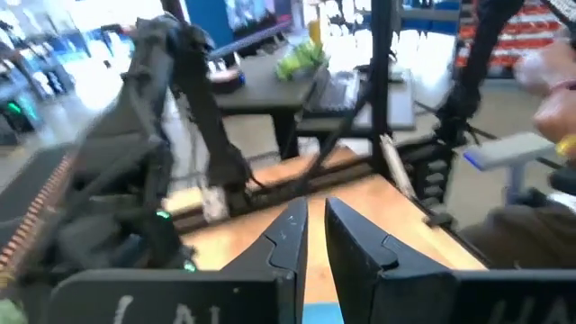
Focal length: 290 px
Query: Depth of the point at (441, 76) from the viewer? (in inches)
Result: It's 138.8 inches away.
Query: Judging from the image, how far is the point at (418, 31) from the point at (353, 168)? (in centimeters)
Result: It comes to 357.7 centimeters.
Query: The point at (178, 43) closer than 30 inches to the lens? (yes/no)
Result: Yes
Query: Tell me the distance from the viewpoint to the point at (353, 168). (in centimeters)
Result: That's 75.8 centimeters.
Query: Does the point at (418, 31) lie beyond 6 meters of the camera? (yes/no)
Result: No
